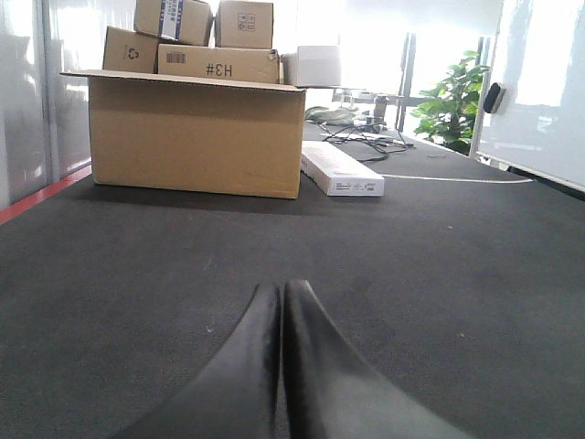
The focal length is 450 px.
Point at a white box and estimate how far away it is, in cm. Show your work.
Pixel: (315, 64)
Opposite edges: (311, 46), (311, 86)
Apparent size = 86 - 46 = 40 px
True size ≈ 7.3 cm
Depth = focal length * true size / apparent size = 450 * 7.3 / 40 = 82.1 cm
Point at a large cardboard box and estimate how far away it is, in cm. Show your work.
Pixel: (165, 132)
Opposite edges: (89, 126), (301, 142)
Apparent size = sqrt((301 - 89)^2 + (142 - 126)^2) = 213 px
True size ≈ 44.0 cm
Depth = focal length * true size / apparent size = 450 * 44.0 / 213 = 93.0 cm
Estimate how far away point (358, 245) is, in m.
0.743
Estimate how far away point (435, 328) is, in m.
0.505
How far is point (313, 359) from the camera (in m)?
0.079
